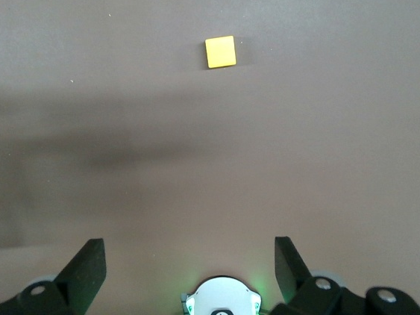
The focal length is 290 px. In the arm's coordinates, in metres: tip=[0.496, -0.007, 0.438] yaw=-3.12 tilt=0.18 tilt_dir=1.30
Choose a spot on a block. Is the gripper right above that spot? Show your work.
Block: at (221, 51)
Spot straight below the gripper: (212, 104)
Gap right in the image: about 0.017 m
Gap up in the image: about 0.105 m
Image right, in the arm's axes = (cos(yaw), sin(yaw)) = (cos(-3.12), sin(-3.12)) = (-1.000, -0.022)
Image up, in the arm's axes = (-sin(yaw), cos(yaw)) = (0.022, -1.000)
Move = gap right * image right + gap up * image up = 0.017 * (-1.000, -0.022) + 0.105 * (0.022, -1.000) = (-0.015, -0.105) m
Goal = tip + move = (0.496, -0.007) + (-0.015, -0.105) = (0.481, -0.112) m
Length of the move = sqrt((-0.015)^2 + (-0.105)^2) = 0.106 m
Lined up (within 0.02 m)? 0.106 >= 0.02, so no
